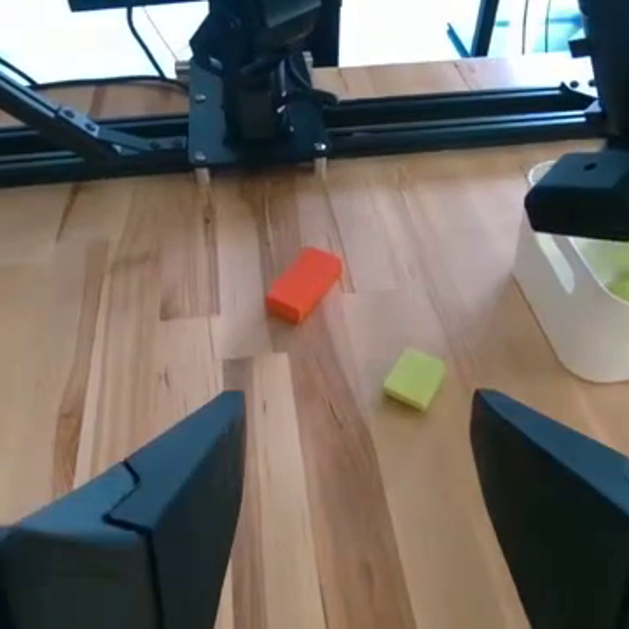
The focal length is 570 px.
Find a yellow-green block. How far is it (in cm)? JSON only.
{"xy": [414, 378], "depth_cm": 35.4}
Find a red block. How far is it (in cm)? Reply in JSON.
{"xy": [304, 282], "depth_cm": 41.5}
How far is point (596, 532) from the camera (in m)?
0.067
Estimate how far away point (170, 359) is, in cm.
38.5
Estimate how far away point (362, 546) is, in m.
0.303
